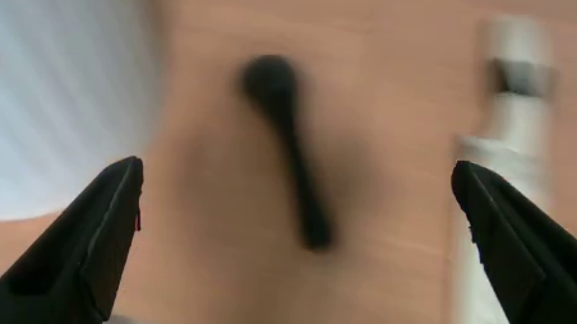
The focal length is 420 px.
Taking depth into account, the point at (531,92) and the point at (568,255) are 32.1 cm apart.
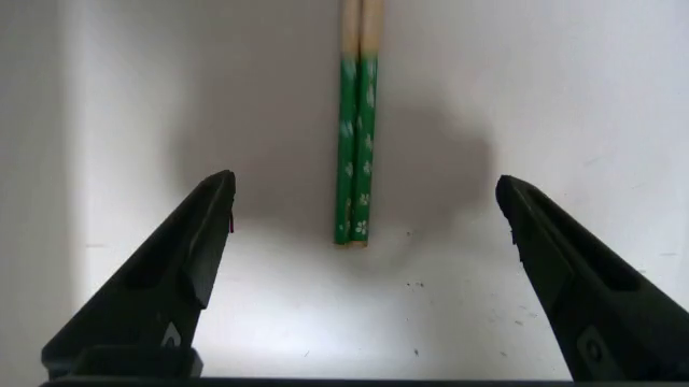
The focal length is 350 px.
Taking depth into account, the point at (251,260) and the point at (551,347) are 14.4 cm apart.
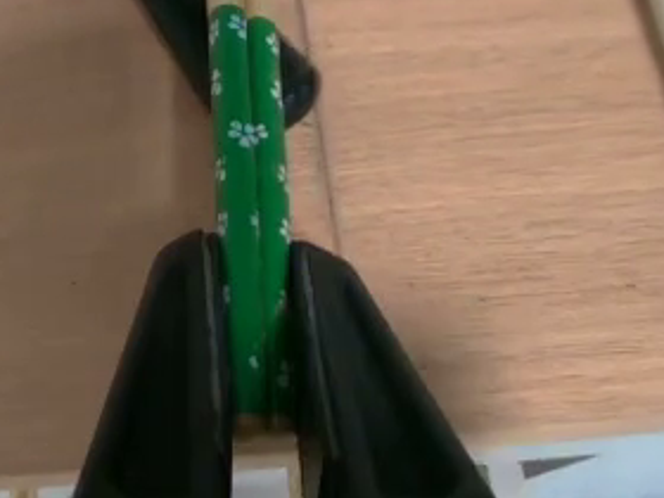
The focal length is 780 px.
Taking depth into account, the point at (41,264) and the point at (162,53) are 5.3 cm apart.
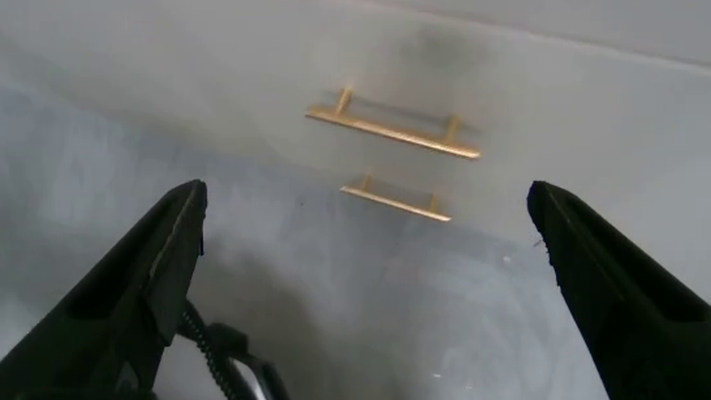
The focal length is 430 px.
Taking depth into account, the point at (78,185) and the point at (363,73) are 80.1 cm apart.
